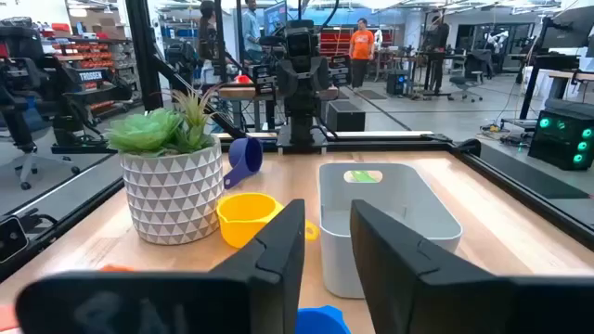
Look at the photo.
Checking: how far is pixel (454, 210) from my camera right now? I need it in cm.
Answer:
47.5 cm
